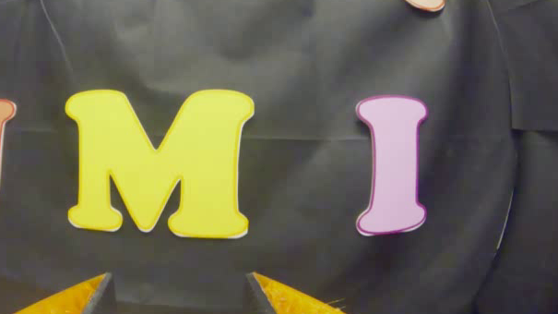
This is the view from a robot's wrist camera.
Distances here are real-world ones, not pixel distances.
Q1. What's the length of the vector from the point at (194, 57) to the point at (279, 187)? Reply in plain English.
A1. That's roughly 0.31 metres.

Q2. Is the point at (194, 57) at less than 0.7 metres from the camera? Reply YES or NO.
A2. YES

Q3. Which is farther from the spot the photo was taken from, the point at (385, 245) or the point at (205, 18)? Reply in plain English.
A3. The point at (385, 245), it's more distant.

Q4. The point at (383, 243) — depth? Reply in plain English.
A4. Maybe 0.57 metres.

